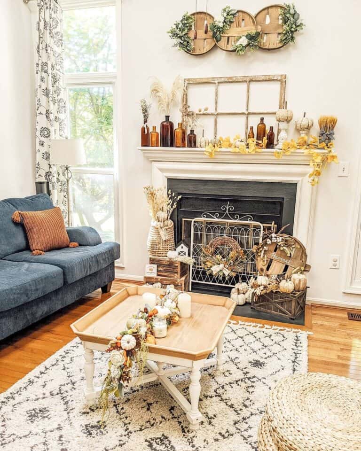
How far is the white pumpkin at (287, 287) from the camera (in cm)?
322.1
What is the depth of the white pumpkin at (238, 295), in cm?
348.8
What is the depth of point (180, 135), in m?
3.62
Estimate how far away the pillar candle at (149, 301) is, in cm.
223.2
